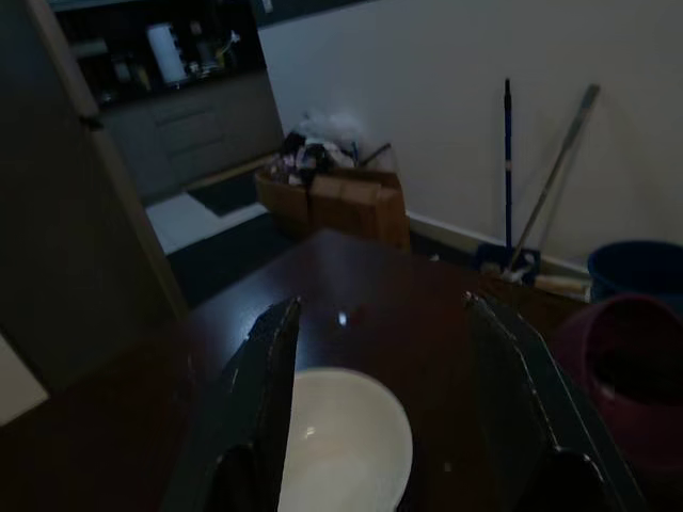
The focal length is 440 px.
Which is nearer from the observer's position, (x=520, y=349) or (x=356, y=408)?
(x=520, y=349)

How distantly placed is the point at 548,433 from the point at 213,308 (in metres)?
0.542

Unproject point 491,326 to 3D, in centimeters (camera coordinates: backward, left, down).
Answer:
(-9.3, -3.1, 1.5)

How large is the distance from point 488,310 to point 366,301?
16.89 inches

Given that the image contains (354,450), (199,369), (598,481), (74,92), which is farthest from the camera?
(74,92)

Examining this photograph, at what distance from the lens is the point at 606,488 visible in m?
0.063

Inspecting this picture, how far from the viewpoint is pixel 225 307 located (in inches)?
22.33

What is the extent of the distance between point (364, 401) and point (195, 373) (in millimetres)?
225

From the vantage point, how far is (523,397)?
76mm

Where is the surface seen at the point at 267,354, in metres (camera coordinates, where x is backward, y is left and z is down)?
(-0.085, 0.015, 0.019)

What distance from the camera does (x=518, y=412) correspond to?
78mm

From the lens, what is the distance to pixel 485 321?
9.6 centimetres

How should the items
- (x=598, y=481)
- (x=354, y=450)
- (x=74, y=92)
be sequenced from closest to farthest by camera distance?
1. (x=598, y=481)
2. (x=354, y=450)
3. (x=74, y=92)

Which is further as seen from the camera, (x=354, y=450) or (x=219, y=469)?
(x=354, y=450)

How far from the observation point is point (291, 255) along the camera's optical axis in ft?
2.163

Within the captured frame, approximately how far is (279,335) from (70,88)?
4.469ft

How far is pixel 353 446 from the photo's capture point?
31.8 cm

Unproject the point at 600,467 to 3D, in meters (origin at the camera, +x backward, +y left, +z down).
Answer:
(-0.064, -0.038, 0.031)

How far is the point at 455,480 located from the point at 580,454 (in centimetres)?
28.6

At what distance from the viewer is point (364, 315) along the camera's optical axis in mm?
501

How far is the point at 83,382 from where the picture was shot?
491 mm

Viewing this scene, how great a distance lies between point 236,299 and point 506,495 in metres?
0.529

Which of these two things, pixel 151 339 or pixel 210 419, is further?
pixel 151 339
